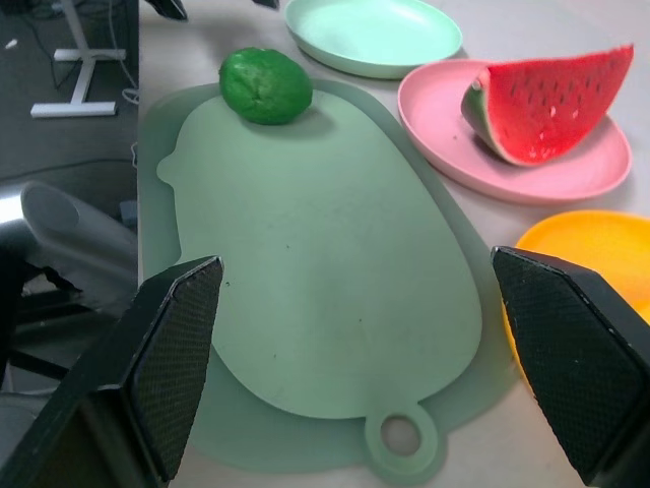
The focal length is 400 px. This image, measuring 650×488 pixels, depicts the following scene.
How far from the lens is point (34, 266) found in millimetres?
406

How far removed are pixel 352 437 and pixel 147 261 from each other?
0.145 m

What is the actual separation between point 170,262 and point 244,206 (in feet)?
0.197

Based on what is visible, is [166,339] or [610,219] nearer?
[166,339]

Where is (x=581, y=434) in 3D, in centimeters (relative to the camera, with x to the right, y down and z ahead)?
(4.5, 3.3, 6.9)

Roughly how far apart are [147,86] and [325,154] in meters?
0.176

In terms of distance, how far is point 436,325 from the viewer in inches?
8.58

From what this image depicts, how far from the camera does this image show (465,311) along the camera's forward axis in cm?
22.5

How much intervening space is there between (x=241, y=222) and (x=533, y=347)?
198 mm

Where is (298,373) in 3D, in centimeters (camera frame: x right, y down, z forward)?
(-1.1, 6.3, 19.4)

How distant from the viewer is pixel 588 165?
30.6 centimetres

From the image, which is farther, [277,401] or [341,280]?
[341,280]

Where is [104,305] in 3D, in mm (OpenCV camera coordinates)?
(-266, 78, 492)

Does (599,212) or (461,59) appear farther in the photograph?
(461,59)

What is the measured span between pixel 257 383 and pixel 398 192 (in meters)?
0.164

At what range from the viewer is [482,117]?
282 millimetres

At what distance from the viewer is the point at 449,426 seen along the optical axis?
0.183 metres

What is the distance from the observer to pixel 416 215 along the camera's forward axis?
0.272 m

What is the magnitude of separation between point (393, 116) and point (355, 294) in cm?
18.6

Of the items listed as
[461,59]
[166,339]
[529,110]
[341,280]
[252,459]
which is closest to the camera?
[166,339]

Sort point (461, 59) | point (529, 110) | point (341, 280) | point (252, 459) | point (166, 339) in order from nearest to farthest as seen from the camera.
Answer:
point (166, 339)
point (252, 459)
point (341, 280)
point (529, 110)
point (461, 59)

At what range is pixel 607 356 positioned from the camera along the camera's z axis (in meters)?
0.062

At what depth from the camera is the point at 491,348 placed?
211mm
